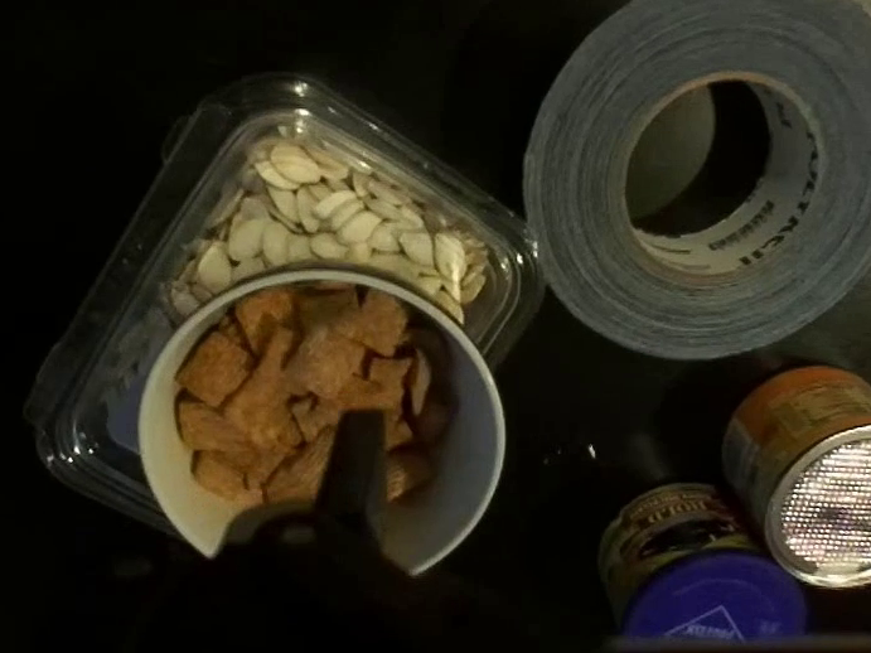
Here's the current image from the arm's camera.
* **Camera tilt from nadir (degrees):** 24
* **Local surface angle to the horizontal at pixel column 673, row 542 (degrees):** 88
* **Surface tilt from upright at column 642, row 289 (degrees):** 86
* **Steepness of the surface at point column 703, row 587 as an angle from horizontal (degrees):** 13
